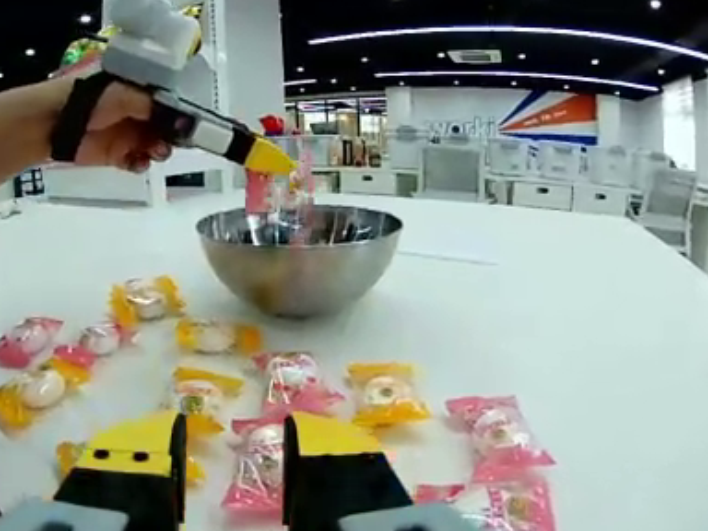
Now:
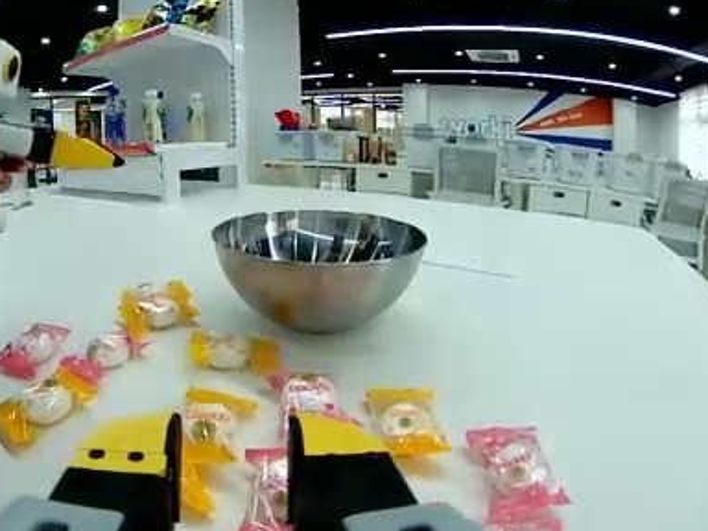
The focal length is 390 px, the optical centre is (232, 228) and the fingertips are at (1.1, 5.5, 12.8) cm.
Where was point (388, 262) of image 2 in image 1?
[365, 244]
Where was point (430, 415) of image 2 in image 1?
[410, 387]
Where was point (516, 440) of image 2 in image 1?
[497, 407]
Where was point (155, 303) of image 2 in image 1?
[144, 296]
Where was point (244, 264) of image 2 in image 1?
[227, 253]
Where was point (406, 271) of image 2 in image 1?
[384, 254]
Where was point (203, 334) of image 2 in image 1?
[190, 321]
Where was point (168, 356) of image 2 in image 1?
[157, 343]
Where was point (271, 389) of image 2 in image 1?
[256, 368]
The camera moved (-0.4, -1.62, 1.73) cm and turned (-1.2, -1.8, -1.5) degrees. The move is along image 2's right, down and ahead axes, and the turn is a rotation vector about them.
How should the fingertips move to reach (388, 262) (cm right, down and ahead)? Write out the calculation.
In image 1: (365, 244)
Lens distortion: too large to triangulate
Depth ≈ 26.5 cm
Right of the camera ≈ 11.2 cm
Down from the camera ≈ 2.4 cm
From the fingertips = (right, down, depth) - fingertips = (11.2, 2.4, 26.5) - (1.1, 5.5, 12.8) = (10.1, -3.1, 13.7) cm
If I closed now, would that point be between the fingertips? no
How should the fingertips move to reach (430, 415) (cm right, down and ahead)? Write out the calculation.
In image 1: (410, 387)
Lens distortion: too large to triangulate
Depth ≈ 20.3 cm
Right of the camera ≈ 12.5 cm
Down from the camera ≈ 11.8 cm
From the fingertips = (right, down, depth) - fingertips = (12.5, 11.8, 20.3) - (1.1, 5.5, 12.8) = (11.4, 6.3, 7.5) cm
If I closed now, would that point be between the fingertips? no
